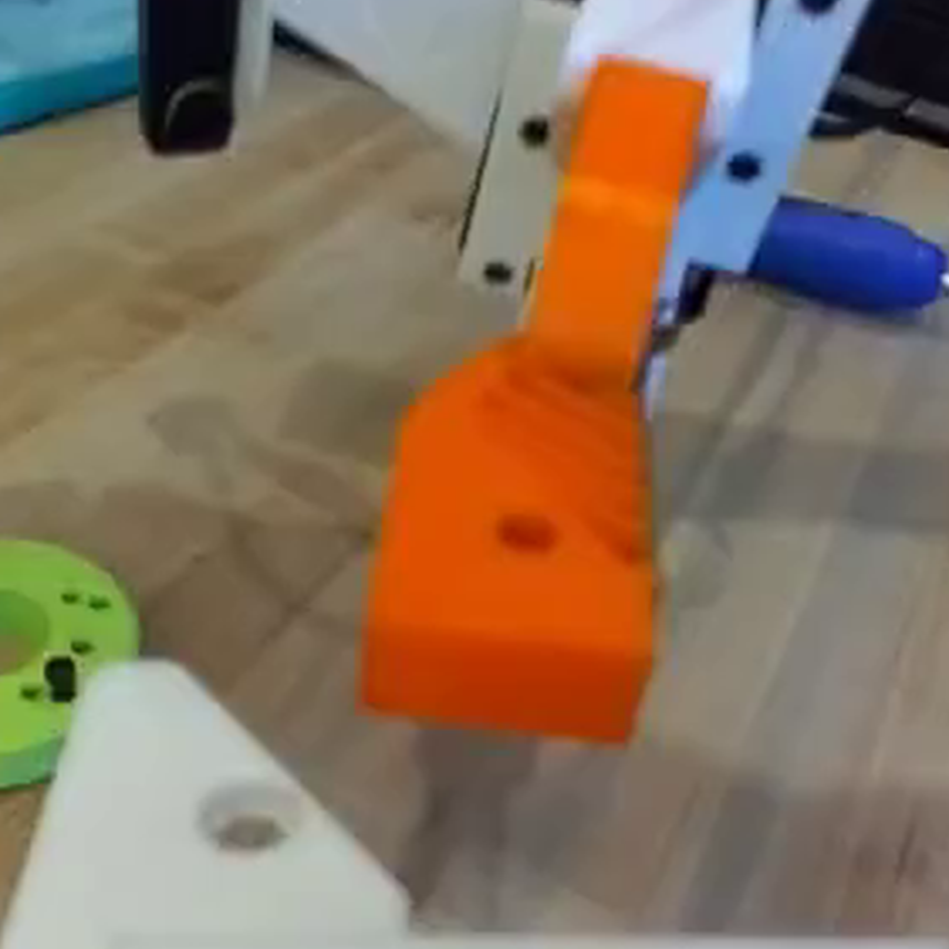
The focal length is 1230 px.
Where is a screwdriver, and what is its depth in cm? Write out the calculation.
Position in the image: (849, 258)
Edge pixels: (863, 313), (886, 221)
Span in pixels = √((886 - 863)² + (313 - 221)²) = 95 px
Physical span ≈ 4.6 cm
Depth = focal length × physical span / span in pixels = 1230 × 4.6 / 95 = 59.6 cm
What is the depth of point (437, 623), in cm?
15.7
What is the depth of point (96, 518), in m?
0.432
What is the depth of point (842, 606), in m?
0.449
